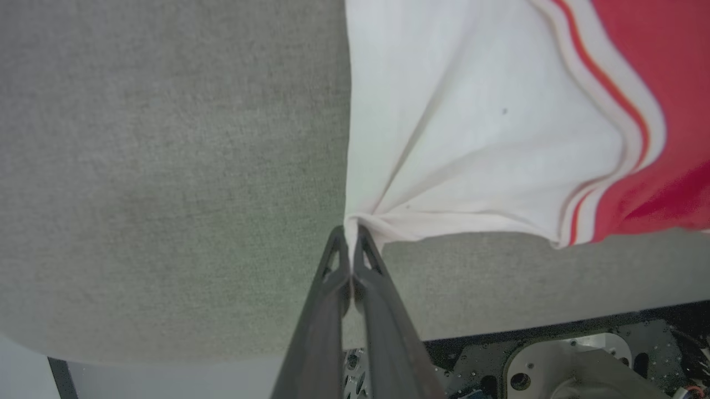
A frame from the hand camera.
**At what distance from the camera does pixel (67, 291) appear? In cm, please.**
roughly 15.4 cm

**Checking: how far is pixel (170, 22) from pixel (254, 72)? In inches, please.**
roughly 2.1 in

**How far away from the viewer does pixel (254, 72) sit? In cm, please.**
roughly 13.2 cm

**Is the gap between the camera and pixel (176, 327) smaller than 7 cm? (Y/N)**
N

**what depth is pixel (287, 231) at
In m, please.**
roughly 0.144 m

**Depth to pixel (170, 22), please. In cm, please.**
roughly 13.4 cm

